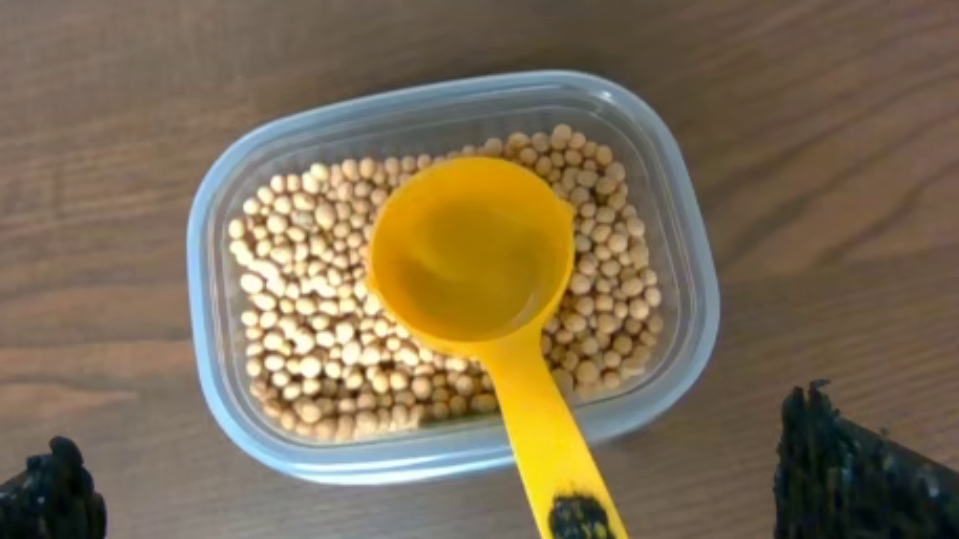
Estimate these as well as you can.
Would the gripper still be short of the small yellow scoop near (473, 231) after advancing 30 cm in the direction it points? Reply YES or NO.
NO
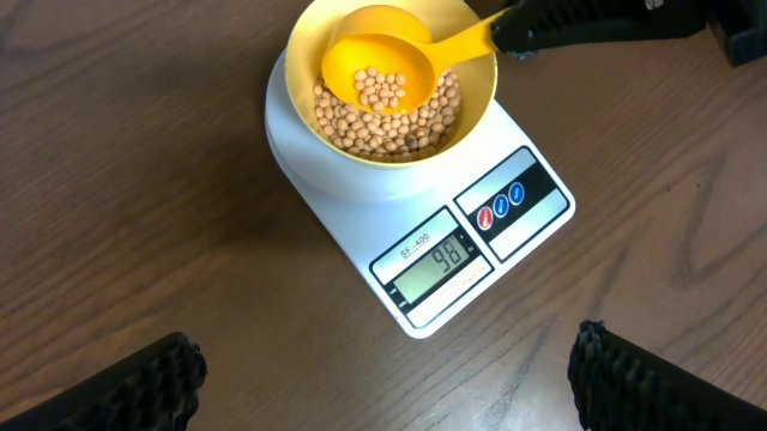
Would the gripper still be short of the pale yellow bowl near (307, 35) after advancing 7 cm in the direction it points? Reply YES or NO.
YES
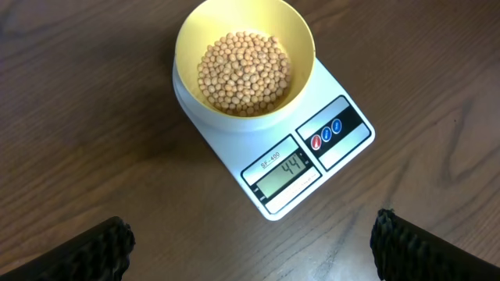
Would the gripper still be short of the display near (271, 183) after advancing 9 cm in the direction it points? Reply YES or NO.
YES
